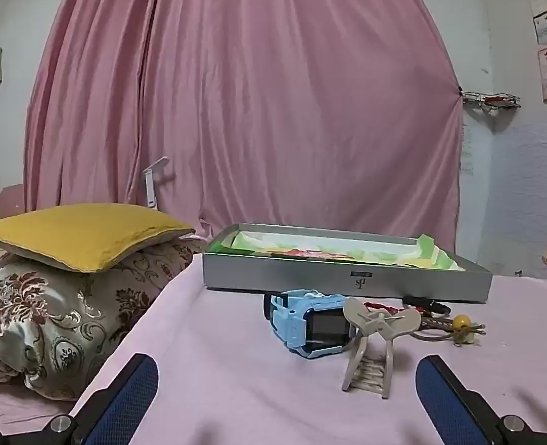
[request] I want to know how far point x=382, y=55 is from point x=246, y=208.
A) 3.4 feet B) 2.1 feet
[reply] A)
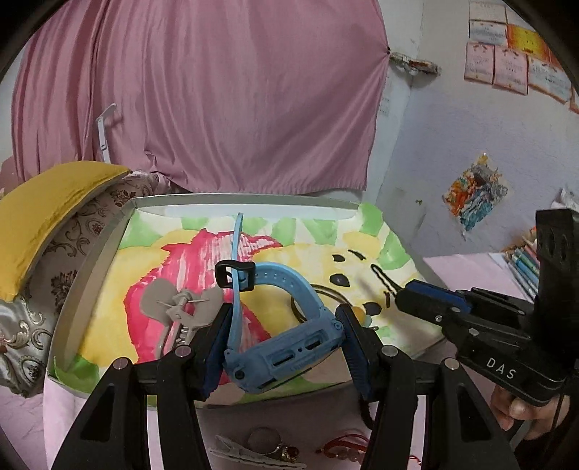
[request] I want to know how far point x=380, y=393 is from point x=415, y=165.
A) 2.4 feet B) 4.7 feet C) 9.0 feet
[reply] B)
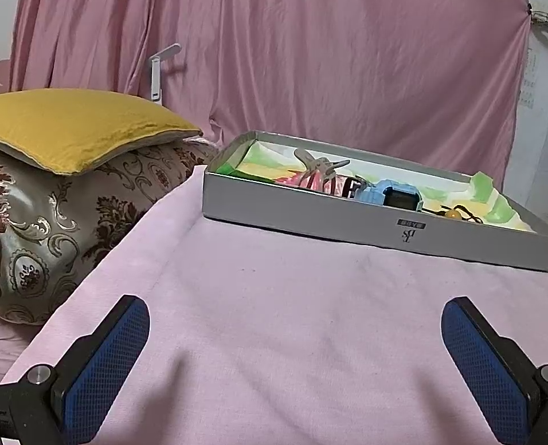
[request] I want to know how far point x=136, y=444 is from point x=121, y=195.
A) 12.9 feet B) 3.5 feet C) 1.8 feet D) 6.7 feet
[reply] C)
